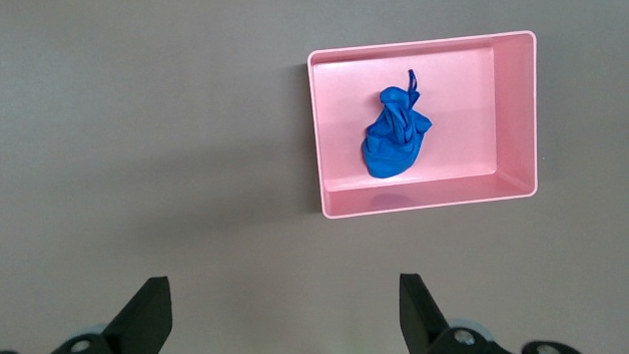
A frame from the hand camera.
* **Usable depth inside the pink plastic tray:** 8.8 cm
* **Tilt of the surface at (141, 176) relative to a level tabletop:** 0°
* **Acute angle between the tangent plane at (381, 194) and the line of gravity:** 7°
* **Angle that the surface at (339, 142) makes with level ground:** 1°
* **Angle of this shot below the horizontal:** 75°
